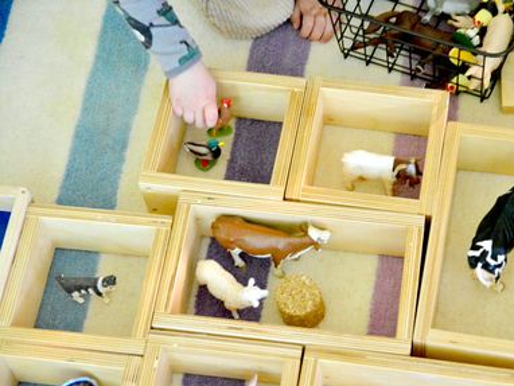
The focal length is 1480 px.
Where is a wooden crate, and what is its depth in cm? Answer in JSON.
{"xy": [339, 248], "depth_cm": 163.7}
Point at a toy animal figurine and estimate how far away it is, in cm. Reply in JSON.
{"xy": [503, 227], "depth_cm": 154.9}
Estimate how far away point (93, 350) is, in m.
1.527
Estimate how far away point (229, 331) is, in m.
1.524
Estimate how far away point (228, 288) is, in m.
1.571
